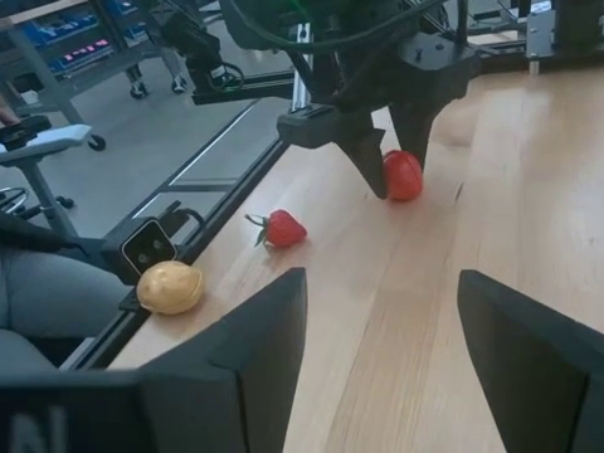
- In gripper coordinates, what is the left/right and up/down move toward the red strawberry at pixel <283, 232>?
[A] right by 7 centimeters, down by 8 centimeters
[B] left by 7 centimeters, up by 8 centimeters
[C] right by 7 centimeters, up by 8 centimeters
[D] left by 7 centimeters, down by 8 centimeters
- [D] left by 7 centimeters, down by 8 centimeters
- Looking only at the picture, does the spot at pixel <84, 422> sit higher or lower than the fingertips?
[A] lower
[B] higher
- [A] lower
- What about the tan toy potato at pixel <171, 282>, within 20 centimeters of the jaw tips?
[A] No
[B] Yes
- [A] No
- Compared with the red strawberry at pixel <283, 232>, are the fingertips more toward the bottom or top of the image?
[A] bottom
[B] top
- [A] bottom
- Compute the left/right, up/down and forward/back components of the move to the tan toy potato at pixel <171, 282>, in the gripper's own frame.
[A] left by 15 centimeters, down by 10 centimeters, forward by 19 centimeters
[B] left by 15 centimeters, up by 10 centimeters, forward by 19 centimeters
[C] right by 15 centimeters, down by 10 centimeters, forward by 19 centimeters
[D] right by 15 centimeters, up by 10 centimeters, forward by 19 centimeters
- [A] left by 15 centimeters, down by 10 centimeters, forward by 19 centimeters
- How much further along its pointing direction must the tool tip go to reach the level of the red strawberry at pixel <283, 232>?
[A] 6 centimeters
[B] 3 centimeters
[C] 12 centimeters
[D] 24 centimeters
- [D] 24 centimeters
